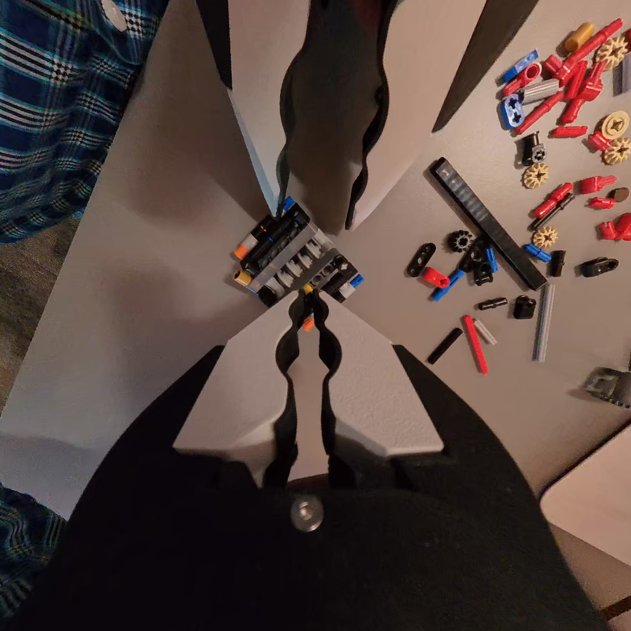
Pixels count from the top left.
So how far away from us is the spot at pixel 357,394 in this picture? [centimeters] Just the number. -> 7.7
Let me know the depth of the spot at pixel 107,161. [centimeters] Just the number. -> 16.8
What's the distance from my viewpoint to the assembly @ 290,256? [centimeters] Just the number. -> 16.5
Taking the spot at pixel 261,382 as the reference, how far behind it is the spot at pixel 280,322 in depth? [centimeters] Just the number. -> 2.6
